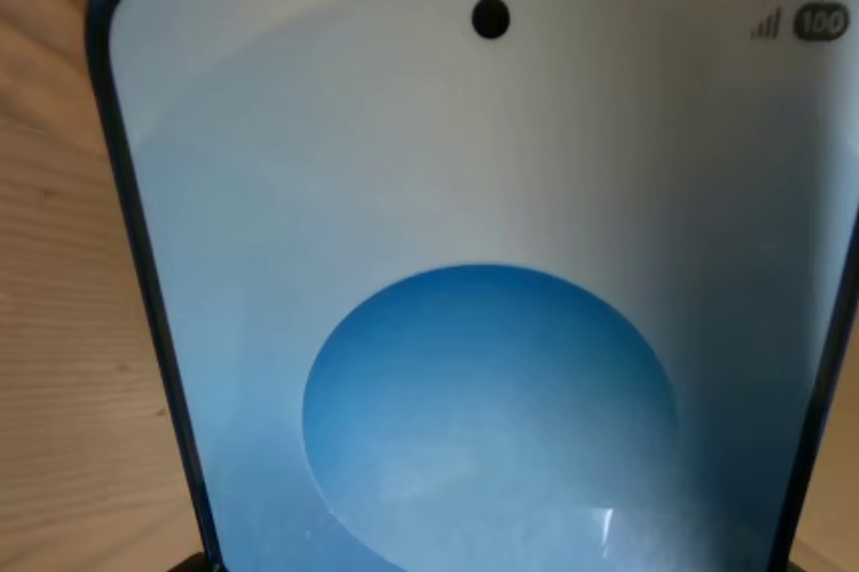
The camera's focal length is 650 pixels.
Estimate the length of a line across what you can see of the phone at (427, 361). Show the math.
Real size ≈ 7.6 cm
Edge pixels: (161, 361), (837, 361)
Apparent size = 837 - 161 = 676 px
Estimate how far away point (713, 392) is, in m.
0.073
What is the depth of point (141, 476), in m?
0.320
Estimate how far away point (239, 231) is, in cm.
6.8
